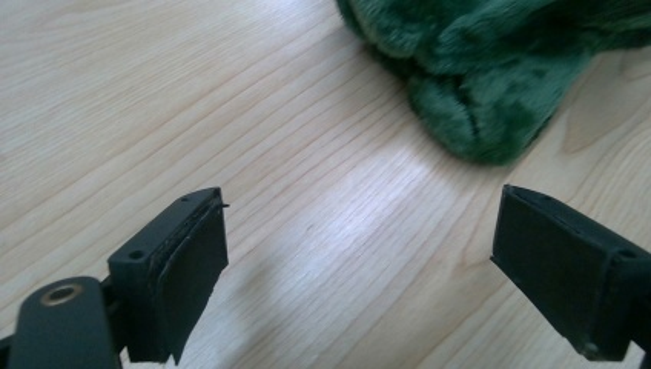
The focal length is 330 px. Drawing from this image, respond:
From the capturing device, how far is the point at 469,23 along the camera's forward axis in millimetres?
119

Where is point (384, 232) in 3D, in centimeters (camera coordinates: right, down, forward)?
(2.3, 1.8, 12.5)

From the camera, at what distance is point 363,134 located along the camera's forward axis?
5.69 inches

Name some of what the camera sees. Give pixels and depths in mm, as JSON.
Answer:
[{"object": "towel", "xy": [492, 69], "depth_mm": 125}]

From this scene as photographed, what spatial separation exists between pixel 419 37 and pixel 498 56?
0.031 metres

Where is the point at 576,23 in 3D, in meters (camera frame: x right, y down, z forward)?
(0.103, -0.065, 0.135)

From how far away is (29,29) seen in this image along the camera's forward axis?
0.178 metres

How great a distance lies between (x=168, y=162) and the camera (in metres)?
0.141

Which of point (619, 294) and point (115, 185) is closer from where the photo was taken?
point (619, 294)

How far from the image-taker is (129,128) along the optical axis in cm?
14.9

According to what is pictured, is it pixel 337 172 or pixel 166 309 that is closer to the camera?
pixel 166 309

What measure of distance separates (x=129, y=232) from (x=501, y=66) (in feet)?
0.511

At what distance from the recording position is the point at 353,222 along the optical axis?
127mm

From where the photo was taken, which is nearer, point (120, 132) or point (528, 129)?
point (528, 129)

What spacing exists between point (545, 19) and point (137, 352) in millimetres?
167

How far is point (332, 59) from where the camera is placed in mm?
165

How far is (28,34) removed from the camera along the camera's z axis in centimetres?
17.7

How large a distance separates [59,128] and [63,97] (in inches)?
0.72
